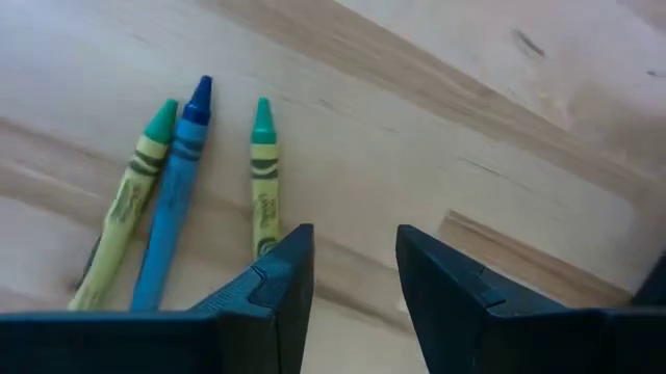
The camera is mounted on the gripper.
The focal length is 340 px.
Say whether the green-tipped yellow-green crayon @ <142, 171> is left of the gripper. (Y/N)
Y.

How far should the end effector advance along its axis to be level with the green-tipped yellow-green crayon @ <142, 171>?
11 mm.

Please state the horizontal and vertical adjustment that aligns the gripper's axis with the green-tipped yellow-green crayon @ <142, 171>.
Left by 73 mm; up by 21 mm.

